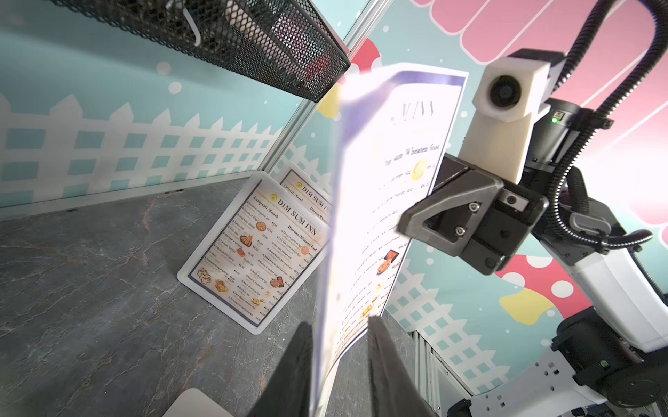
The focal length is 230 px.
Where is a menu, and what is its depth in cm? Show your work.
Location: (258, 254)
Edges: (218, 307), (299, 201)
Apparent size = sqrt((299 - 218)^2 + (307 - 201)^2) = 133 px
True size ≈ 22.2 cm
Depth = focal length * true size / apparent size = 230 * 22.2 / 133 = 38.4 cm
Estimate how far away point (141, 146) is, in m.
0.41
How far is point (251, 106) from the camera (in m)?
0.57
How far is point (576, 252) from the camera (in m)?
0.23
